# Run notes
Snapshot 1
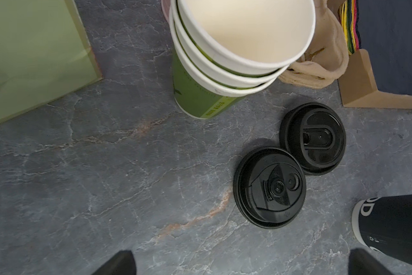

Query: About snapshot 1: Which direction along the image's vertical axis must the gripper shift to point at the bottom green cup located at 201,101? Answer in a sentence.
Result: In the wrist camera frame, the gripper points at the bottom green cup located at 201,101 by going up.
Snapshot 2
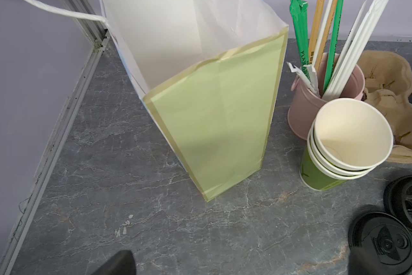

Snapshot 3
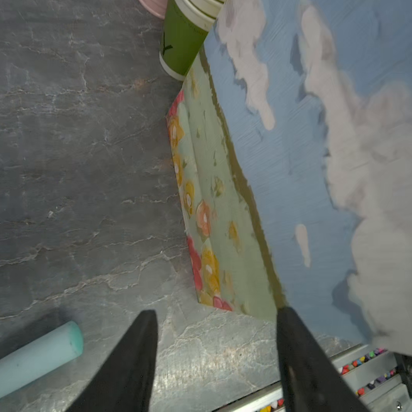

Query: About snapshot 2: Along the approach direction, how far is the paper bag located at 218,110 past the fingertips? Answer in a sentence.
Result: Counting only the direction the gripper points, the paper bag located at 218,110 is ahead of the jaw tips by 11.3 cm.
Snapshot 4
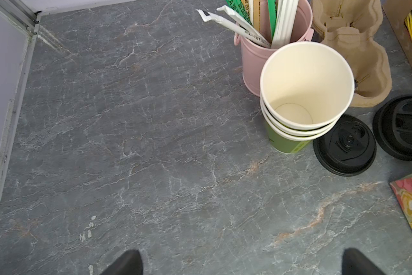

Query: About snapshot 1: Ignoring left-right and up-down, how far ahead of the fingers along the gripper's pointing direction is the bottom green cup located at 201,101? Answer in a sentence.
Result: The gripper's remaining advance to be level with the bottom green cup located at 201,101 is 11.7 cm.
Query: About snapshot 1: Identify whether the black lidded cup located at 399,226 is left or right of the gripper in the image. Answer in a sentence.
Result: Relative to the end effector, the black lidded cup located at 399,226 falls on the right.
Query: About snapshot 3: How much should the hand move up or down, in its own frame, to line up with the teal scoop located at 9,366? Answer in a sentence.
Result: The up/down move of the end effector in its own frame that lines it up with the teal scoop located at 9,366 is 11.2 cm down.
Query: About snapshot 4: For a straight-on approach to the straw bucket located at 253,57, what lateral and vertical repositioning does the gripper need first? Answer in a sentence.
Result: You point straight at the straw bucket located at 253,57 after moving 2.6 cm to the right and 5.0 cm up.
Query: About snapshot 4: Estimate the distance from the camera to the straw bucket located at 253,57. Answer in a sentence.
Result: The straw bucket located at 253,57 sits 29.1 cm from the camera.
